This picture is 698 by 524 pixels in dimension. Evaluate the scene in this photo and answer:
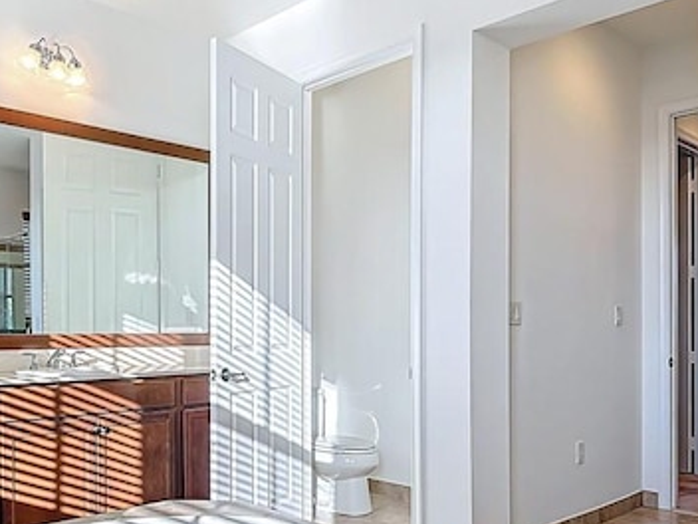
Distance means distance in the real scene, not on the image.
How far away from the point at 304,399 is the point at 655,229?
2.19 m

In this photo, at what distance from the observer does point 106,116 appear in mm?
3728

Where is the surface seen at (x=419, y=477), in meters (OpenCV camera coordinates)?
(0.28, 0.87, 3.08)

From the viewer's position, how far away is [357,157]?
4.64 m

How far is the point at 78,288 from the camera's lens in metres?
3.51

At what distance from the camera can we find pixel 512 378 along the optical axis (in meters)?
3.40

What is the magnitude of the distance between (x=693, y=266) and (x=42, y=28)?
13.8 ft

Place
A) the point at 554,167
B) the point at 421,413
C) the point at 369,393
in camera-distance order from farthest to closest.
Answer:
the point at 369,393 → the point at 554,167 → the point at 421,413

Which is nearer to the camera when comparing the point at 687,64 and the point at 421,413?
the point at 421,413

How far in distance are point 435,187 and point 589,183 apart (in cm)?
127

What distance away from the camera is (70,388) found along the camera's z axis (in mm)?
2980

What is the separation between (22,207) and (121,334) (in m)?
0.77

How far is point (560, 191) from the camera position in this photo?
3845mm

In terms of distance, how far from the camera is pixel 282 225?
3.64m

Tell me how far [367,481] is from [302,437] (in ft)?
2.90

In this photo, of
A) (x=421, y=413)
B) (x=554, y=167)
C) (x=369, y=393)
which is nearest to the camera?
(x=421, y=413)

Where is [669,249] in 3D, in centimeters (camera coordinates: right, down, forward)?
(171, -5, 442)

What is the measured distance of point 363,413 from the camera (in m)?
4.51

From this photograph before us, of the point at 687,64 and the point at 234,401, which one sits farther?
the point at 687,64

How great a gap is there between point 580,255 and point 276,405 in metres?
1.67

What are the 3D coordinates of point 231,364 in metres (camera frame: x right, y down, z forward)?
(-0.51, 0.44, 3.24)

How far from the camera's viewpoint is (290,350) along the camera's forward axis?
3.62m

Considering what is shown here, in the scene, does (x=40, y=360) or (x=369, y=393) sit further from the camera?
(x=369, y=393)
